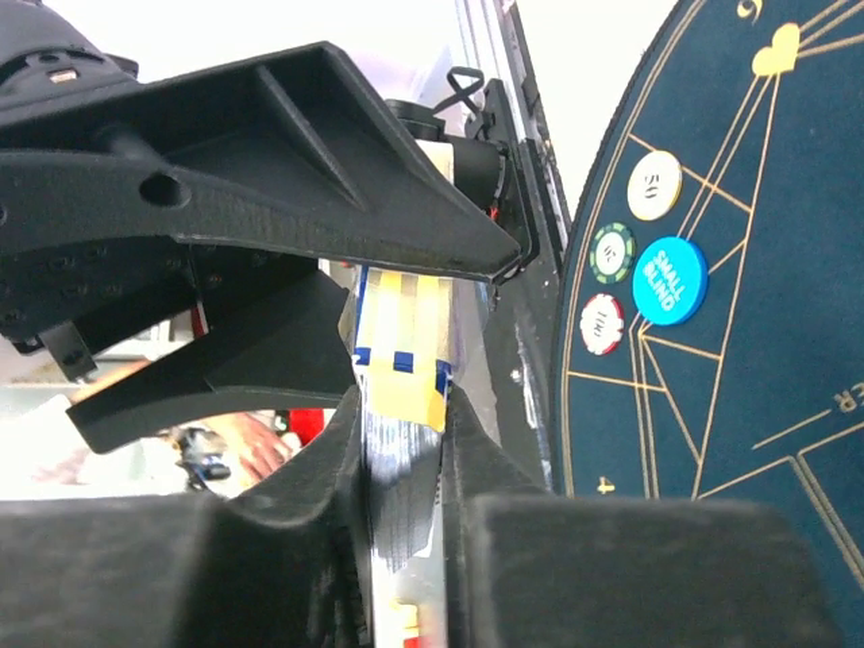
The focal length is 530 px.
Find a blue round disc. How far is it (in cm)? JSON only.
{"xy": [670, 277], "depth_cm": 29.9}
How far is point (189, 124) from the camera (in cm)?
12.7
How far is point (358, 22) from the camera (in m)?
0.653
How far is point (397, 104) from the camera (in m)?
0.429
